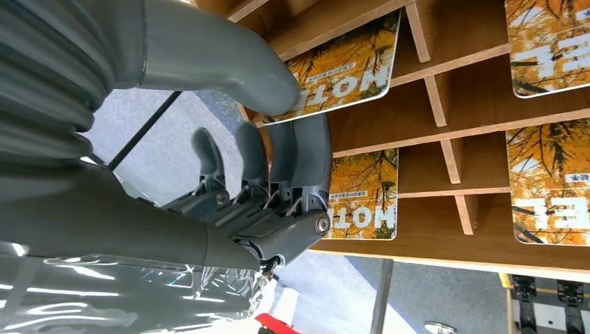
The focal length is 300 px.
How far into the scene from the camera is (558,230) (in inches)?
3.83

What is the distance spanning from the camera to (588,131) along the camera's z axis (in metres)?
0.102

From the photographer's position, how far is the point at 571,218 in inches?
3.79

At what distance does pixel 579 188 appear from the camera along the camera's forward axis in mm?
98

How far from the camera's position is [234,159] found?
1.896m

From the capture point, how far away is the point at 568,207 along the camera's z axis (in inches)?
3.85

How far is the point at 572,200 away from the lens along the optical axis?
9.8 centimetres

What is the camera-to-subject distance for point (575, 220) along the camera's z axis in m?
0.095
